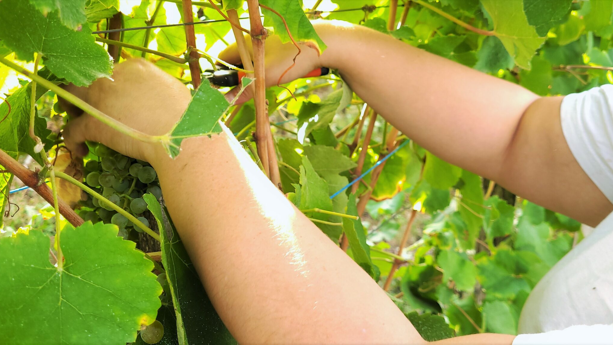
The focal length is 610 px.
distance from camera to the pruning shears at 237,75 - 66.8cm
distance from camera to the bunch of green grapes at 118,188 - 59.0cm
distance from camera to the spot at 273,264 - 48.5cm
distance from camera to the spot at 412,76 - 77.4cm
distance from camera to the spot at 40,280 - 44.6cm
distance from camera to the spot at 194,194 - 50.4cm
